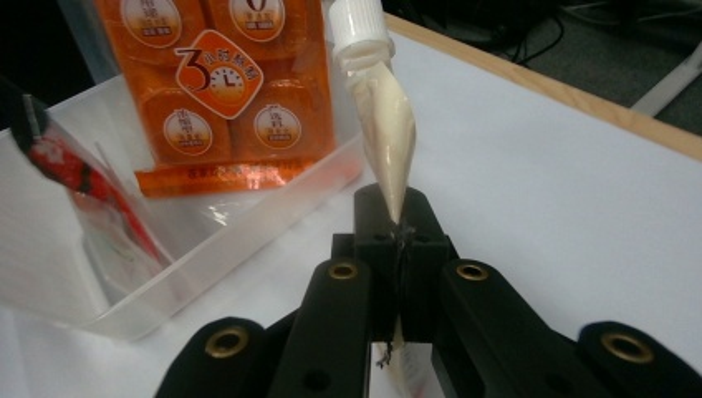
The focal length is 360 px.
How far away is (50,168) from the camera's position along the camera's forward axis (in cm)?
15.0

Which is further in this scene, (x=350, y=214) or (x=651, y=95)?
(x=651, y=95)

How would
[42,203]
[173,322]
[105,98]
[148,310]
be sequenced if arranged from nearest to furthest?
[148,310] → [173,322] → [105,98] → [42,203]

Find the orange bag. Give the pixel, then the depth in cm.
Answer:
(219, 92), 25.5 cm

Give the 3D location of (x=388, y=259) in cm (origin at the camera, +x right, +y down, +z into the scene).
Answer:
(0.8, 1.3, 7.6)

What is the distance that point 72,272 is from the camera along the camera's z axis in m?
0.271

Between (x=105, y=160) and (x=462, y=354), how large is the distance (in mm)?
302

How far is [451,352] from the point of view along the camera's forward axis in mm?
70

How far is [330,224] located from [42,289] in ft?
0.711

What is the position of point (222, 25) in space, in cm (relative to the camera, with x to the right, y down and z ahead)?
(-8.2, -11.1, 23.1)

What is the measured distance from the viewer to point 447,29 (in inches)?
57.87

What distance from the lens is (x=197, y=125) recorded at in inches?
10.54

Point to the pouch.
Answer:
[389, 131]

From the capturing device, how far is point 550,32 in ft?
4.931

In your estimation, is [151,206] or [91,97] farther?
[151,206]

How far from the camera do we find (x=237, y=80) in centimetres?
25.1

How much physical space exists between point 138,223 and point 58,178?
0.179 feet

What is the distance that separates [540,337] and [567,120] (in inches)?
12.44

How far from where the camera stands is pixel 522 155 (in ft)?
0.960
